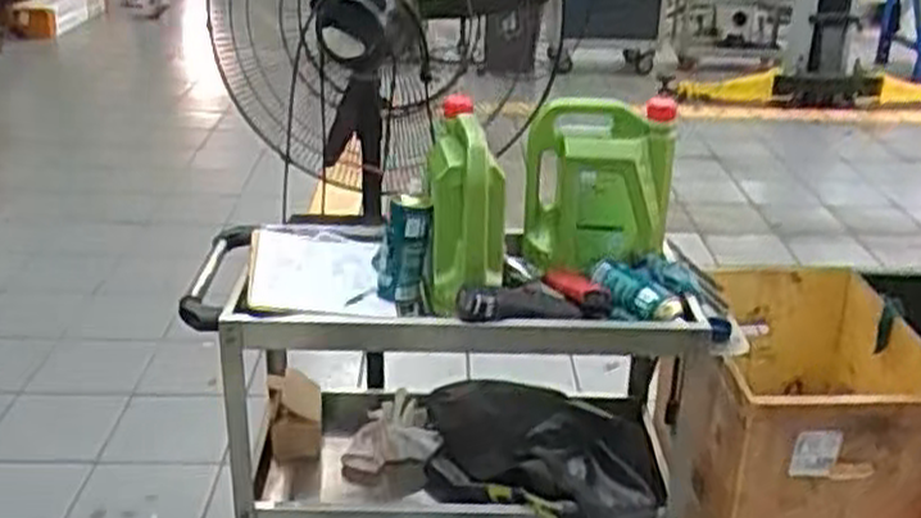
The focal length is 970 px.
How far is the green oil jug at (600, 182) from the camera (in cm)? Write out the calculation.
Edges: (583, 97), (583, 270)
Real size ≈ 27.4 cm
Size in pixels = 270 - 97 = 173 px
Distance from the camera = focal length · real size / size in pixels = 970 · 27.4 / 173 = 153.6 cm
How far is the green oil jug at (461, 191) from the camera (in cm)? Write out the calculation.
Edges: (455, 94), (454, 314)
Real size ≈ 33.2 cm
Size in pixels = √((455 - 454)² + (314 - 94)²) = 220 px
Distance from the camera = focal length · real size / size in pixels = 970 · 33.2 / 220 = 146.4 cm
